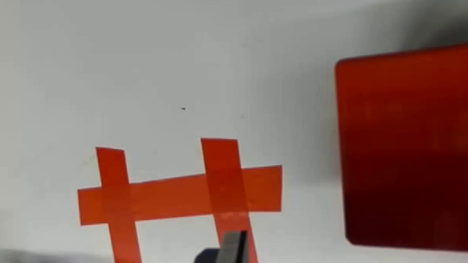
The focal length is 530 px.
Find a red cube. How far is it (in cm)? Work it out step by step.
Position in the image: (441, 108)
Opposite edges: (442, 47), (445, 249)
Size in pixels = sqrt((445 - 442)^2 + (249 - 47)^2) = 202 px
Actual size ≈ 4.9 cm
Distance from the camera = focal length * actual size / size in pixels = 530 * 4.9 / 202 = 12.9 cm
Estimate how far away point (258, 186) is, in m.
0.216
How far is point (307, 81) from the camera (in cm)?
19.8
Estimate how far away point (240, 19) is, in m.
0.207
